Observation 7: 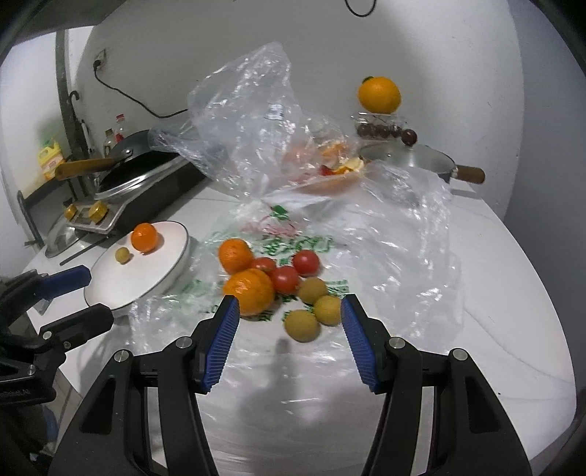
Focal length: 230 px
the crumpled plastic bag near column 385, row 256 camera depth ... 20.8 cm.
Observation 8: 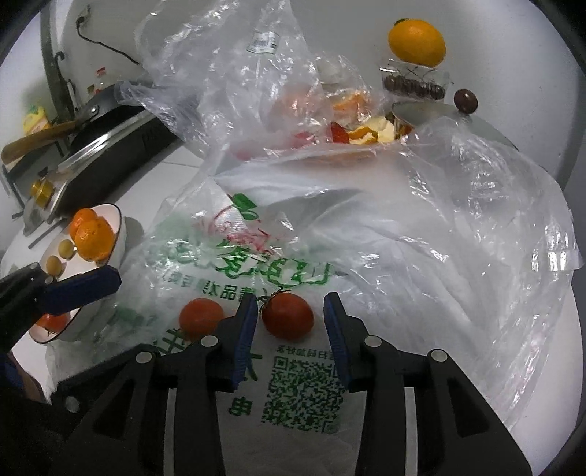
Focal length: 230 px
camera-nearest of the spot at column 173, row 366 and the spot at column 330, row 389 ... The spot at column 173, row 366.
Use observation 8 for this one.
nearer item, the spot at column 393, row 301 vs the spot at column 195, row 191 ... The spot at column 393, row 301.
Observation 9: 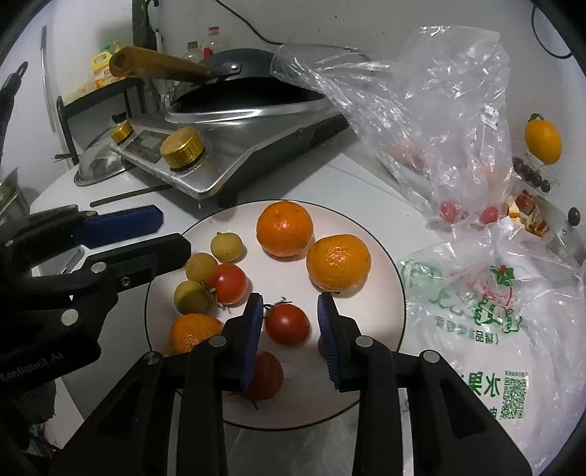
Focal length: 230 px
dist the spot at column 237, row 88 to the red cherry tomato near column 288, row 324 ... 33.7 cm.
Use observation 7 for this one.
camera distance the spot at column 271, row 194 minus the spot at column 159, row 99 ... -31.2 cm.
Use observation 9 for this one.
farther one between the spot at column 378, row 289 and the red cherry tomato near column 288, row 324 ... The spot at column 378, row 289.
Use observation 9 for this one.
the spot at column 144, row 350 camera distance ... 13.0 cm.
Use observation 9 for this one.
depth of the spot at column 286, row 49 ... 26.5 cm.
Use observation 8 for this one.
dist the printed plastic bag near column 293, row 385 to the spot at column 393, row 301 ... 7.3 cm.
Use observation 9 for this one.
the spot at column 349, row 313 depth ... 15.2 cm.
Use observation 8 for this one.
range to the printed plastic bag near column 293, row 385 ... 10.4 cm.
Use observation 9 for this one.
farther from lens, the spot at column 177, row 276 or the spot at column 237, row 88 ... The spot at column 237, row 88.
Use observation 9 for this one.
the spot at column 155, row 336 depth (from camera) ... 11.3 cm.
